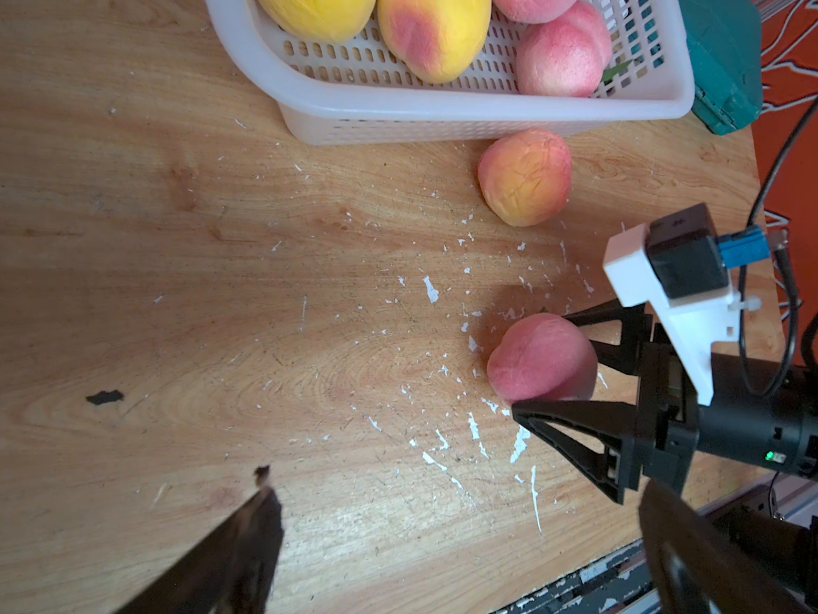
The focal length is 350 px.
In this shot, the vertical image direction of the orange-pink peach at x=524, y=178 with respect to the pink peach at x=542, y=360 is up.
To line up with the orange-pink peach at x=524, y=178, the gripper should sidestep right.
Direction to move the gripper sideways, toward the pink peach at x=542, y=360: right.
